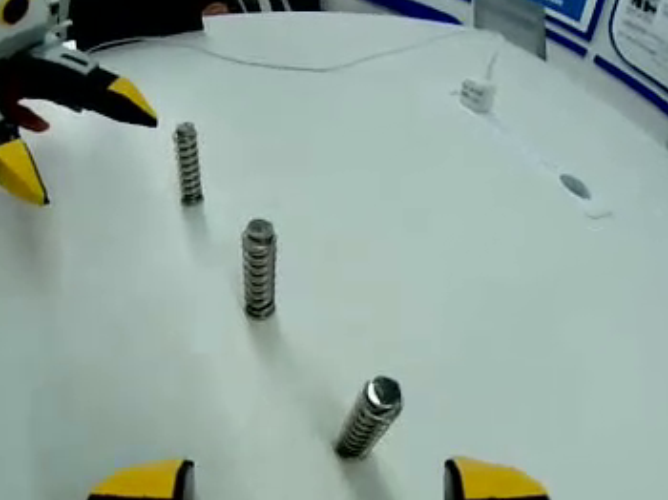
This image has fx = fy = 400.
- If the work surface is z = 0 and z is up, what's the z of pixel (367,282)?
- Its height is 0.0 cm.
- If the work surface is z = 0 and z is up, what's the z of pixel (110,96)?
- Its height is 6.6 cm.
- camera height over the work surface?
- It's 17.3 cm up.
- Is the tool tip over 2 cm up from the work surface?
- Yep.
